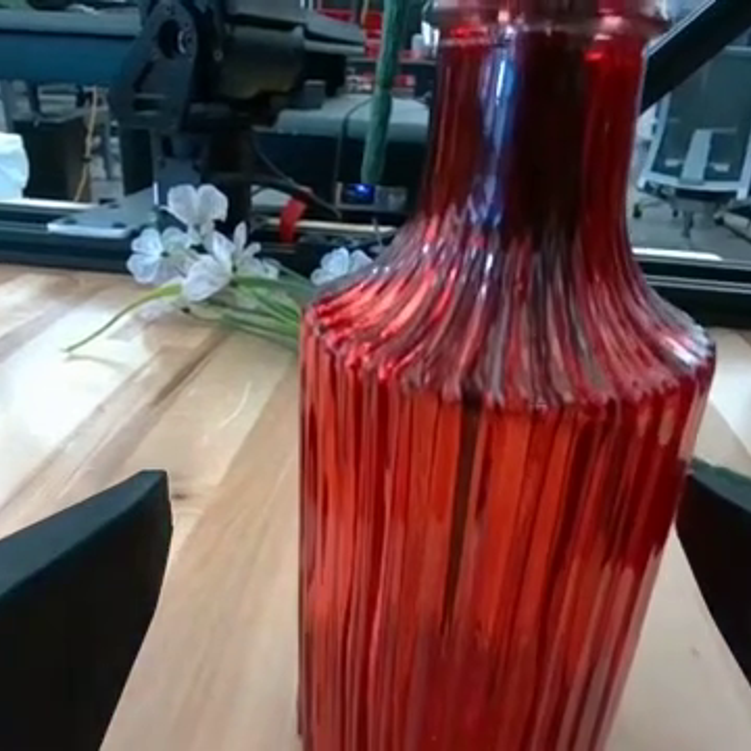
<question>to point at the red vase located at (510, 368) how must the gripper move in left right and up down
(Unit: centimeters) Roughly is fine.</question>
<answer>Right: 1 cm, up: 3 cm.</answer>
